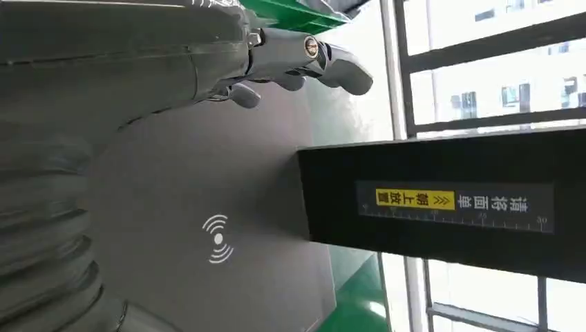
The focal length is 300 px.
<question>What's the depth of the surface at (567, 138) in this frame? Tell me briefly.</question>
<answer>I'd estimate 25.2 cm.</answer>
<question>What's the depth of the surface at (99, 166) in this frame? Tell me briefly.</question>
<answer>I'd estimate 23.6 cm.</answer>
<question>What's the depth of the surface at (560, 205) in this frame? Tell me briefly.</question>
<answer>I'd estimate 26.2 cm.</answer>
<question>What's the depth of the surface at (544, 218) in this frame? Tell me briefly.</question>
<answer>I'd estimate 27.1 cm.</answer>
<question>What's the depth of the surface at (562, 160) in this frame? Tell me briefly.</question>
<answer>I'd estimate 25.6 cm.</answer>
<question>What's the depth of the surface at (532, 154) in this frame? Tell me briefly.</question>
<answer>I'd estimate 26.9 cm.</answer>
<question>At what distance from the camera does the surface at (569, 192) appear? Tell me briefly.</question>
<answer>Somewhere near 25.7 cm.</answer>
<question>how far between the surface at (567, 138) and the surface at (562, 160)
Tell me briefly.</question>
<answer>roughly 1.9 cm</answer>
